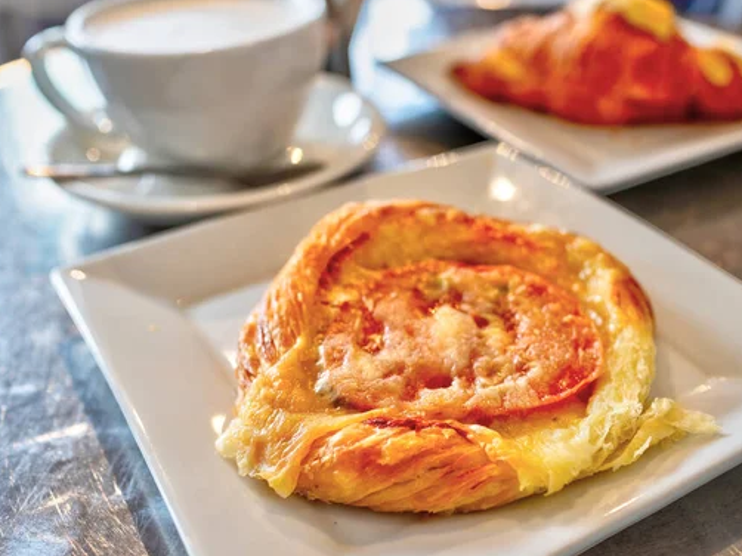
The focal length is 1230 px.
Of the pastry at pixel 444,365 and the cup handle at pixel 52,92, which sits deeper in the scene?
cup handle
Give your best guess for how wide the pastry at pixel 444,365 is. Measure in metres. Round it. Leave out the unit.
0.12
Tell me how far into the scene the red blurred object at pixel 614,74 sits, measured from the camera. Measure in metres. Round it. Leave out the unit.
0.56
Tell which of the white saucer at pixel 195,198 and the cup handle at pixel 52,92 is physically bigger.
white saucer
